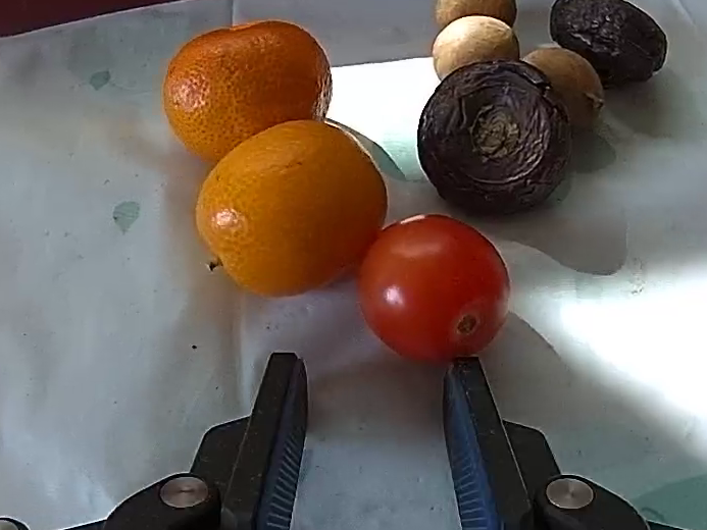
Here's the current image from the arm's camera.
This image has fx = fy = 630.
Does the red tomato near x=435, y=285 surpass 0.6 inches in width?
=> yes
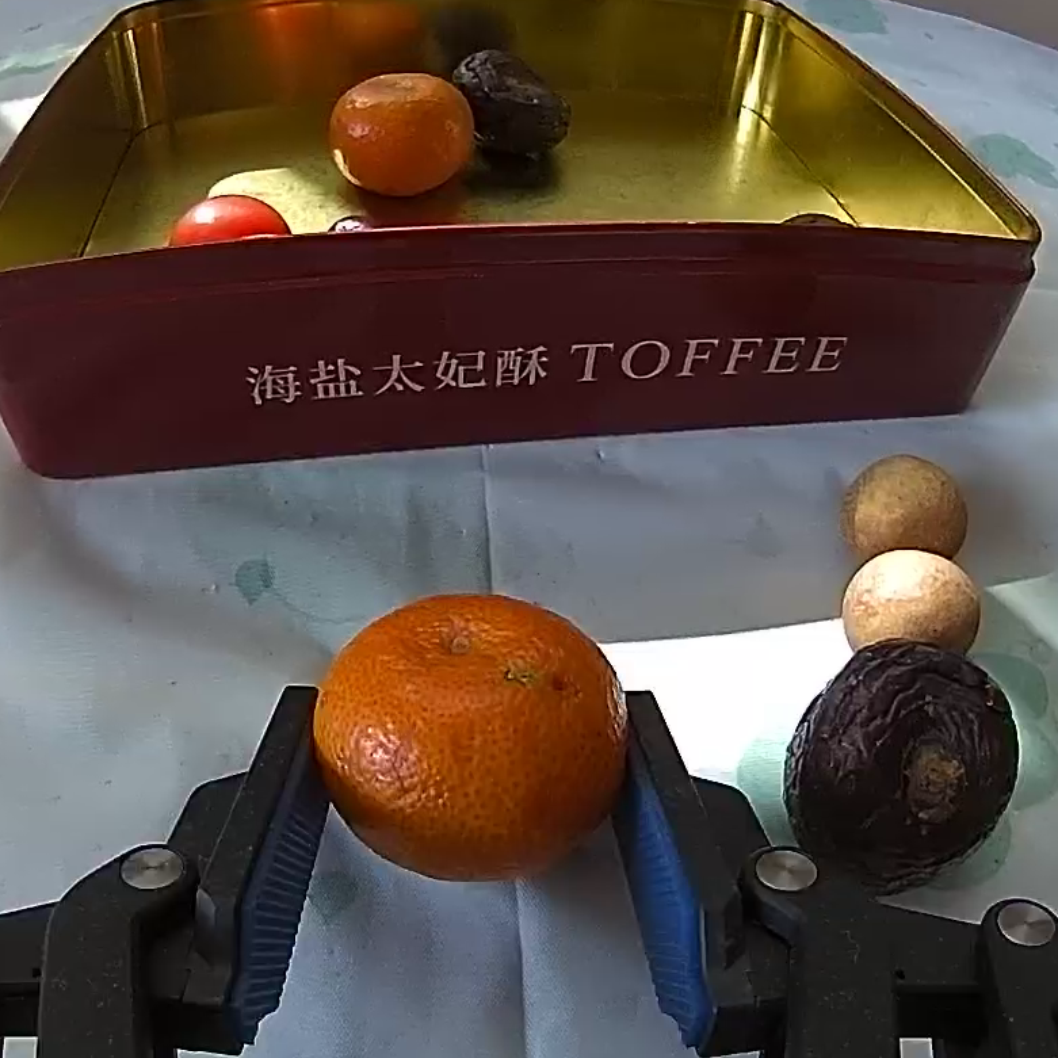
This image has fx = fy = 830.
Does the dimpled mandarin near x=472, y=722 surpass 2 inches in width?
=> no
